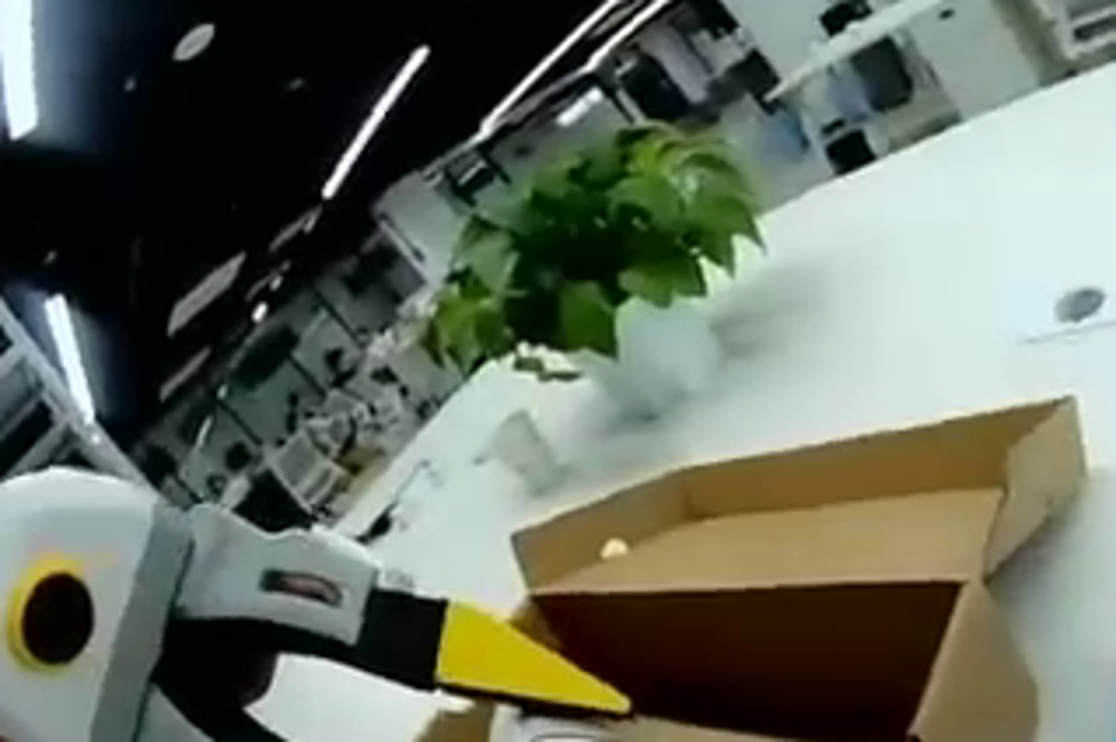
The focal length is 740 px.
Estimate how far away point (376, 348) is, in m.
5.948
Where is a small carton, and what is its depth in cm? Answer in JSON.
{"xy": [799, 621], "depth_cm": 29.1}
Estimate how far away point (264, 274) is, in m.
5.709
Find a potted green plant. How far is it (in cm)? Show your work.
Location: (564, 285)
Edge pixels: (468, 229), (704, 280)
Size in the image = √((704 - 468)² + (280 - 229)²) = 241 px
Real size ≈ 23.5 cm
Distance from the camera = focal length × real size / size in the image = 740 × 23.5 / 241 = 72.2 cm
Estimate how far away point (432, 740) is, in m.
0.393
